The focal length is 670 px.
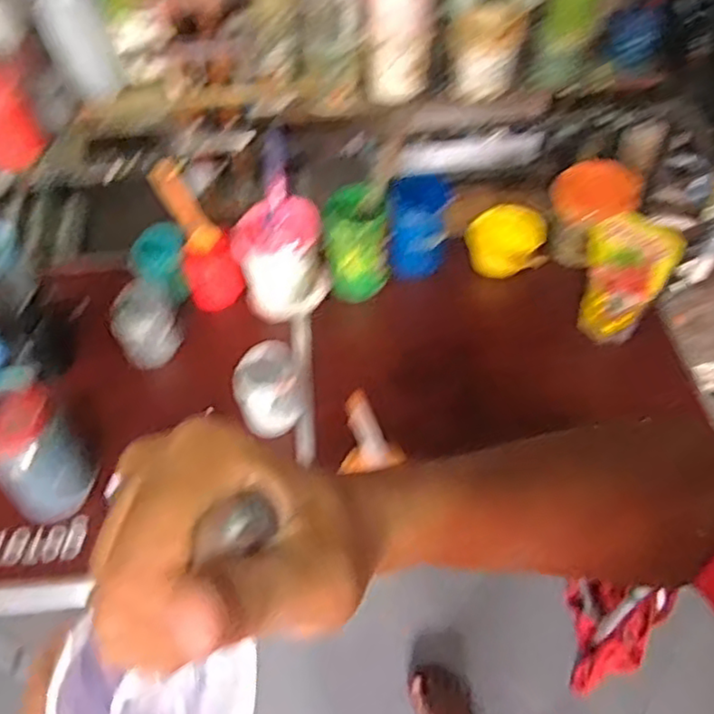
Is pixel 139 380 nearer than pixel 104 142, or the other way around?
pixel 139 380

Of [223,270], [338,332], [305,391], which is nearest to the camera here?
[305,391]

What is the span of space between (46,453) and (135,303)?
0.269 metres

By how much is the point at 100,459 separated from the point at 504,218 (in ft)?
2.453

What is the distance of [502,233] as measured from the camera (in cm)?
110.3

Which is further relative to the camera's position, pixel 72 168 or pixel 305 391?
pixel 72 168

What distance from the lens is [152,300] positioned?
101.0 cm

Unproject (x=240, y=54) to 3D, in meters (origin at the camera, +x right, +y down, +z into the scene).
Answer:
(-0.212, -0.548, 1.220)

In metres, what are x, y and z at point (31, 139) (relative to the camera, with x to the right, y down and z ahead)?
(-0.600, -0.400, 1.244)

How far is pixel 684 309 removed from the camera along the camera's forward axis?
6.048 feet

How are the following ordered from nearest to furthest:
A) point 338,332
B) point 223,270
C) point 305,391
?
point 305,391 < point 223,270 < point 338,332

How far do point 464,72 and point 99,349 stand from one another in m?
0.839

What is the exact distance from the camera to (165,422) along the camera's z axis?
1.115m

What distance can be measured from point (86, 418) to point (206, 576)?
0.979 metres

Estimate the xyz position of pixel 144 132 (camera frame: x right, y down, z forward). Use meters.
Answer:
(-0.400, -0.422, 1.268)

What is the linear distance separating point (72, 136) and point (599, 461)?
4.014 ft

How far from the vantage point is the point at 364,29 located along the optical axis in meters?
1.211

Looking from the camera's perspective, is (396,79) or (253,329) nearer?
(253,329)

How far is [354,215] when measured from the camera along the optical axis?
1.056 metres

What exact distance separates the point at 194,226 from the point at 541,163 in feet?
4.066

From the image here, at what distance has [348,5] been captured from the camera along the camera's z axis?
1.180 meters

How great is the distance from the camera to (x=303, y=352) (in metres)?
1.045

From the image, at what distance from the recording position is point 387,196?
1.053 meters
